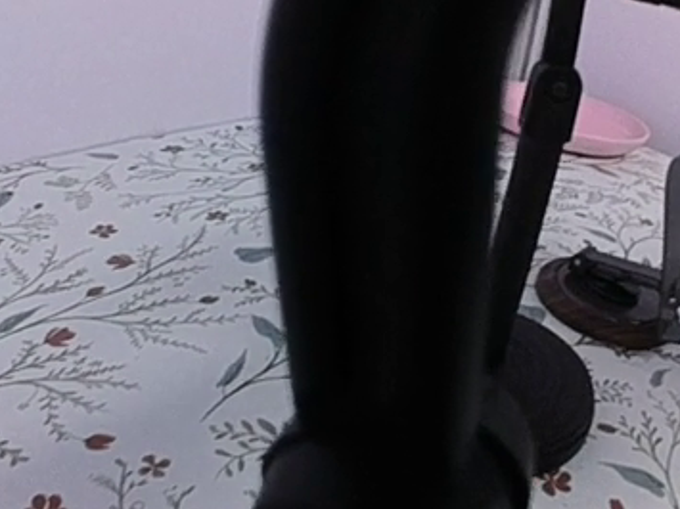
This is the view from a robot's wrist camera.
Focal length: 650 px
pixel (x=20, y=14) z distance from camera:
41.8 centimeters
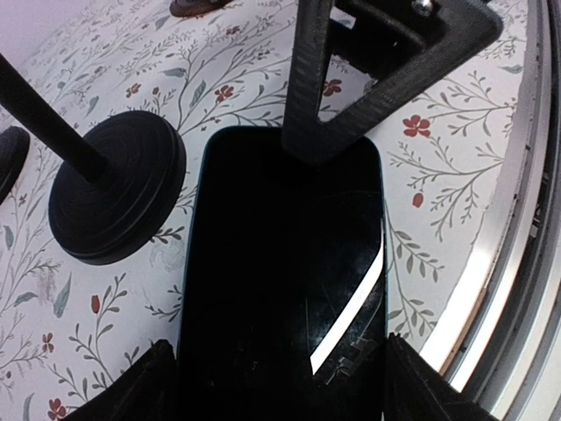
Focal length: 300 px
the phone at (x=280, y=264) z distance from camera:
10.0 centimeters
